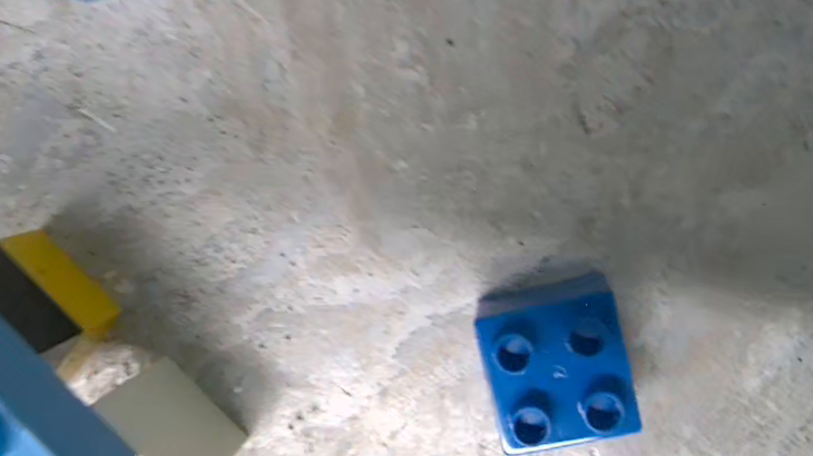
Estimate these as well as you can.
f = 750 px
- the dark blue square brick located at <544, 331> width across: 1.2 inches
